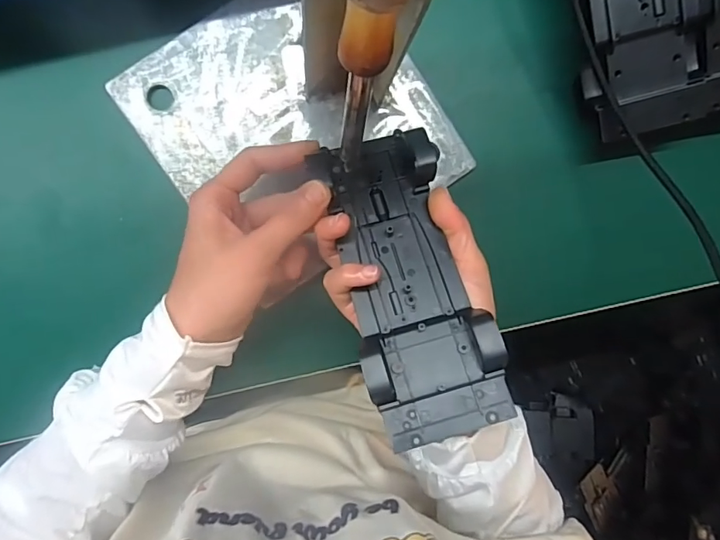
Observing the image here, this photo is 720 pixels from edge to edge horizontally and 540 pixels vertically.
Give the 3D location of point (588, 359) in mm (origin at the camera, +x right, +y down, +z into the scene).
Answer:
(387, 151, 834)

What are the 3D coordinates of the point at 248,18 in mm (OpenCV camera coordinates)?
(-81, -181, 355)

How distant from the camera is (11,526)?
303mm

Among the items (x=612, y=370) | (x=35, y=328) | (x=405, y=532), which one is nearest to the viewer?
(x=405, y=532)

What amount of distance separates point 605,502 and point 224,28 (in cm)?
90.1

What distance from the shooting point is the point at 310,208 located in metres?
0.295

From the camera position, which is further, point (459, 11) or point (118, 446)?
point (459, 11)

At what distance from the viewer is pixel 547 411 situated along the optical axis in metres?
0.827

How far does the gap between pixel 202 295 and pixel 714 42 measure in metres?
0.383

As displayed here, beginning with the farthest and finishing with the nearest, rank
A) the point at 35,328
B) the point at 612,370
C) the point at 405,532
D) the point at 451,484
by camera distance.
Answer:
the point at 612,370 > the point at 35,328 > the point at 451,484 > the point at 405,532

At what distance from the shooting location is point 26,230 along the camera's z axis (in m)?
0.361

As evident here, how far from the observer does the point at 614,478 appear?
856 mm

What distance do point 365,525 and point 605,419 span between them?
696mm

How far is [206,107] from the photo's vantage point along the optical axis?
0.358m

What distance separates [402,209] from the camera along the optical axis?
0.317 metres

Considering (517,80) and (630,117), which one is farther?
(517,80)

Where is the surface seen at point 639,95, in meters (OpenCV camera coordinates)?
(0.194, -0.121, 0.343)

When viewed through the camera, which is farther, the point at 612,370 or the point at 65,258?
the point at 612,370

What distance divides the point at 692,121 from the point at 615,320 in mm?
559

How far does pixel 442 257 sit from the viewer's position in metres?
0.310

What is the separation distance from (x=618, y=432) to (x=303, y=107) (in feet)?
2.639

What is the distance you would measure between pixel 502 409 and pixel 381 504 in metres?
0.108

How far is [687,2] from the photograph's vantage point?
0.326 meters
